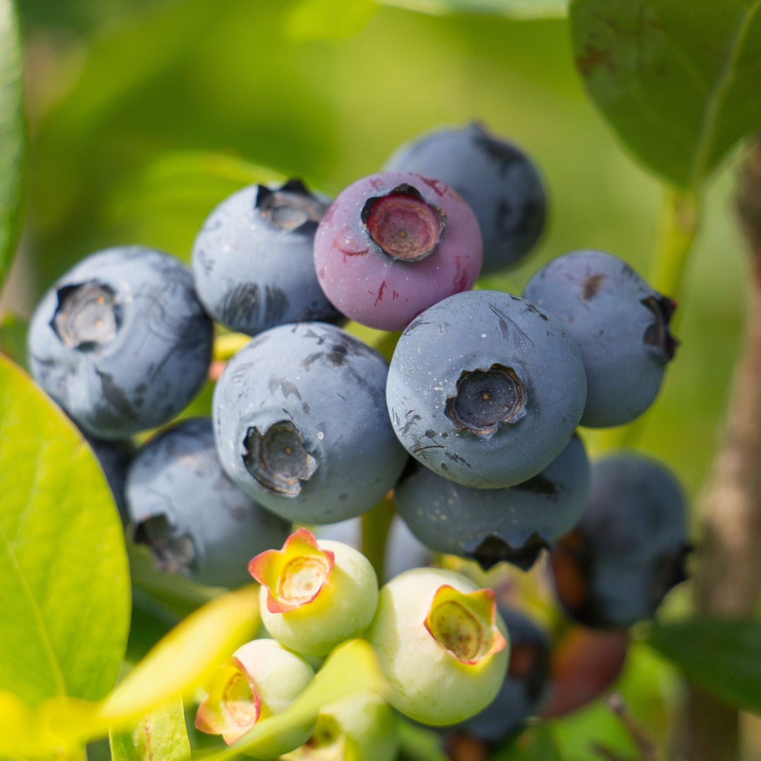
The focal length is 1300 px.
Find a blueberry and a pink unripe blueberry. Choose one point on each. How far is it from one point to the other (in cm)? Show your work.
Blueberry: at (307, 423), depth ≈ 10.5 cm
Pink unripe blueberry: at (396, 248), depth ≈ 10.7 cm
Gap in the image plane ≈ 1.6 cm
Depth gap = 10.7 - 10.5 = 0.2 cm
Straight-line distance = √(gap in the image plane² + depth gap²) = √(1.6² + 0.2²) = 1.6 cm
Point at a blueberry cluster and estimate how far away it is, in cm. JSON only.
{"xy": [380, 430], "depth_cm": 10.7}
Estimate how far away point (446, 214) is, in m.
0.108
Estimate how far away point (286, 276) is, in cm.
11.4
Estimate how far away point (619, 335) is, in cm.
10.9
